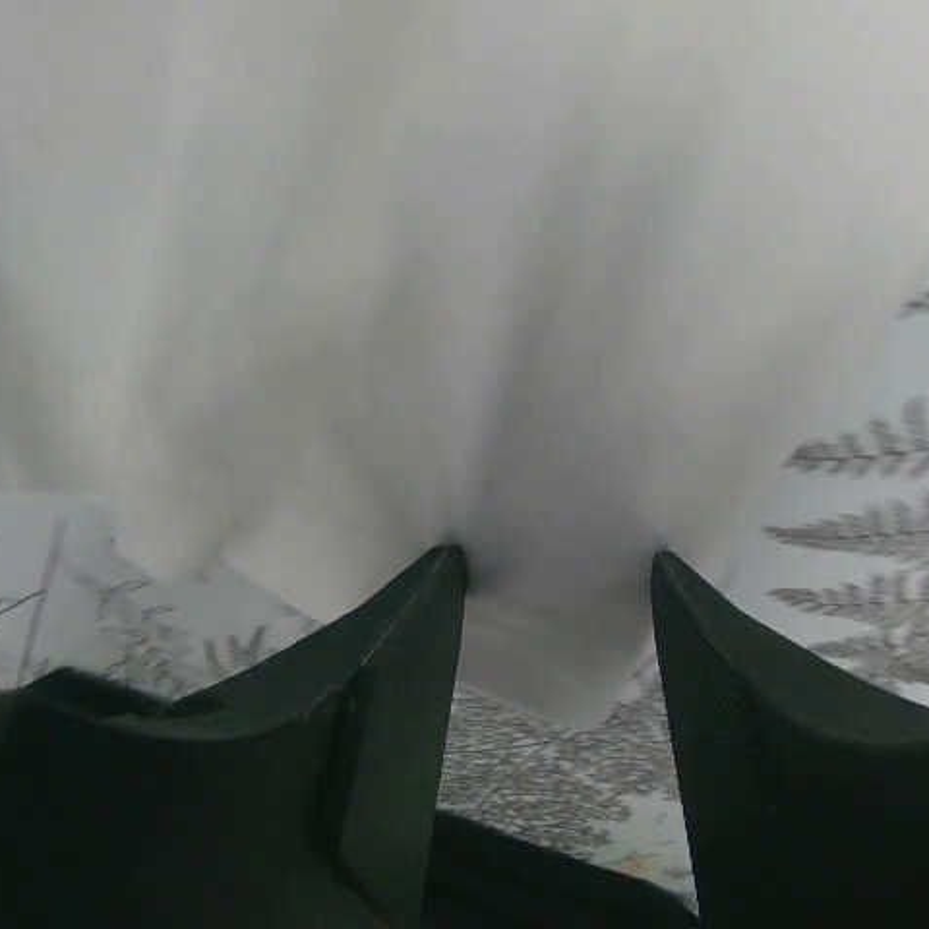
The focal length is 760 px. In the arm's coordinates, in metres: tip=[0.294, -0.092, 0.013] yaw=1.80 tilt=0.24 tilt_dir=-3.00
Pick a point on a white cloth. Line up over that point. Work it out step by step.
White cloth: at (349, 285)
Going straight down, the gripper lands at: (552, 556)
Error right in the image ≈ -0.031 m
Error up in the image ≈ 0.057 m
Image right, in the arm's axes = (cos(yaw), sin(yaw)) = (cos(1.80), sin(1.80)) = (-0.227, 0.974)
Image up, in the arm's axes = (-sin(yaw), cos(yaw)) = (-0.974, -0.227)
Move = error right * image right + error up * image up = -0.031 * (-0.227, 0.974) + 0.057 * (-0.974, -0.227) = (-0.048, -0.043) m
Goal = tip + move = (0.294, -0.092) + (-0.048, -0.043) = (0.246, -0.135) m
Length of the move = sqrt((-0.048)^2 + (-0.043)^2) = 0.064 m
Already lined up (within 0.02 m)? 0.064 >= 0.02, so no
